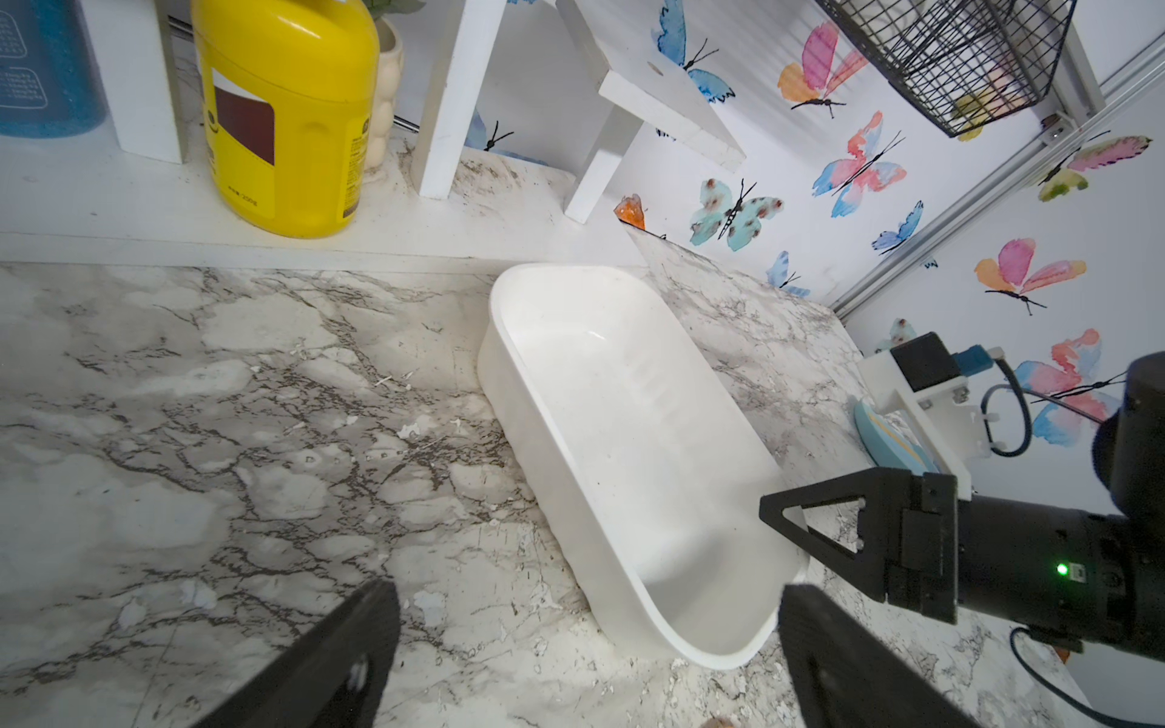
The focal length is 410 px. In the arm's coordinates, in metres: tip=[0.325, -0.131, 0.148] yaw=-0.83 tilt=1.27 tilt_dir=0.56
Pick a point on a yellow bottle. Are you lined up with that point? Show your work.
Yellow bottle: pixel (285, 54)
Spot straight below the gripper: (434, 688)
Gap right in the picture ≈ -0.145 m
Gap up in the picture ≈ 0.184 m
Picture right, in the arm's axes = (cos(yaw), sin(yaw)) = (cos(-0.83), sin(-0.83)) = (0.675, -0.738)
Picture up, in the arm's axes = (-sin(yaw), cos(yaw)) = (0.738, 0.675)
Move = gap right * picture right + gap up * picture up = -0.145 * (0.675, -0.738) + 0.184 * (0.738, 0.675) = (0.038, 0.231) m
Goal = tip + move = (0.325, -0.131) + (0.038, 0.231) = (0.363, 0.100) m
Distance to move = sqrt(0.038^2 + 0.231^2) = 0.234 m
Lined up (within 0.02 m)? 0.234 >= 0.02, so no
